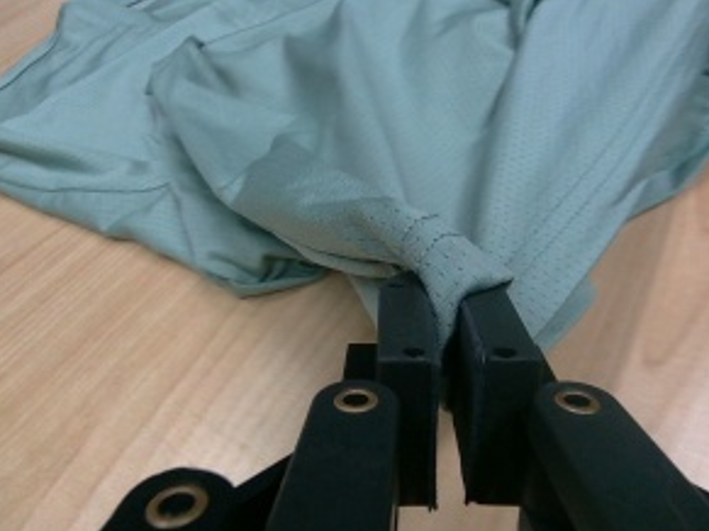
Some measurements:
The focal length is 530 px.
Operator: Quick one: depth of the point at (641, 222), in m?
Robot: It's roughly 0.180 meters from the lens.
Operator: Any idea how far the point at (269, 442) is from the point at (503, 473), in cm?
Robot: It's about 9.4 centimeters.
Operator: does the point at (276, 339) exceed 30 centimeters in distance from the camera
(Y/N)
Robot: N.
